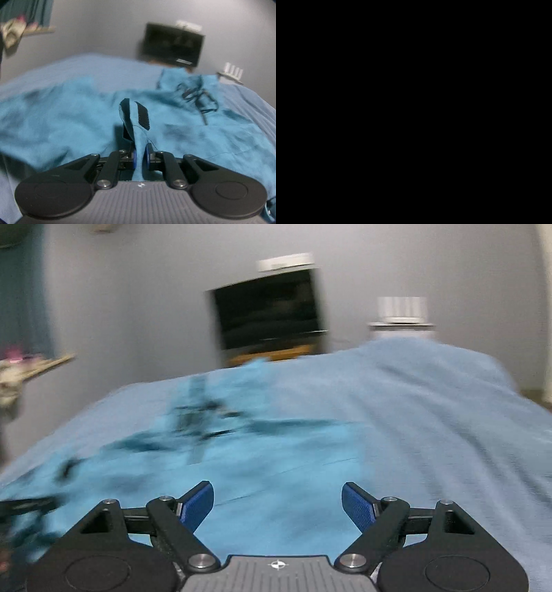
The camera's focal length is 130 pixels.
camera proximity the white router at 233,70 vs the point at 194,131 = the point at 194,131
more distant: the point at 222,37 or the point at 118,64 = the point at 222,37
Euclidean distance the dark TV screen at 172,46 to the white router at 233,70 = 42.0 in
the dark TV screen at 172,46 z-depth = 63.4 in
